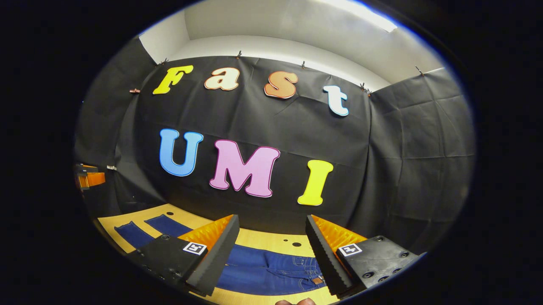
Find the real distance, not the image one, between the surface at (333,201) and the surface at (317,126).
54.6 cm

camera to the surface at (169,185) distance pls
63.7 cm

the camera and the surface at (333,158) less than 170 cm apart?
yes

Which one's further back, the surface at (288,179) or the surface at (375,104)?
the surface at (375,104)

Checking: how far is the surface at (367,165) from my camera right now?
80.3 cm

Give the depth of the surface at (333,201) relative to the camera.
76.0 cm

